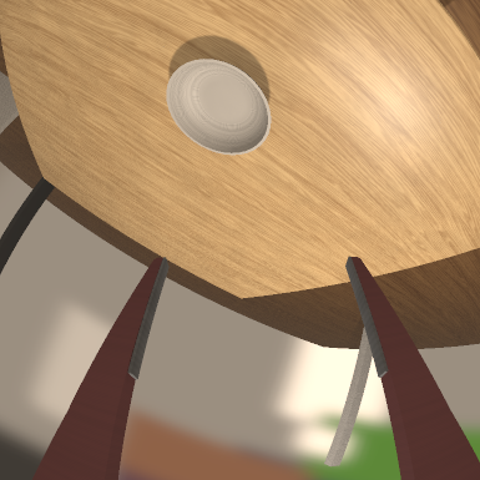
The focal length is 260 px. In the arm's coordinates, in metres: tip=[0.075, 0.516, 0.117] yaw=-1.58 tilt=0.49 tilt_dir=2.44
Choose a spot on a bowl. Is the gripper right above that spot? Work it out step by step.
Bowl: pixel (218, 106)
Going straight down, the gripper lands at: (328, 60)
Gap right in the image ≈ -0.107 m
Gap up in the image ≈ -0.071 m
Image right, in the arm's axes = (cos(yaw), sin(yaw)) = (cos(-1.58), sin(-1.58)) = (-0.009, -1.000)
Image up, in the arm's axes = (-sin(yaw), cos(yaw)) = (1.000, -0.009)
Move = gap right × image right + gap up × image up = -0.107 × (-0.009, -1.000) + (-0.071) × (1.000, -0.009) = (-0.070, 0.108) m
Target = tip + move = (0.075, 0.516) + (-0.070, 0.108) = (0.005, 0.624) m
Distance to move = √((-0.070)² + 0.108²) = 0.129 m
Lined up (within 0.02 m)? 0.129 ≥ 0.02, so no
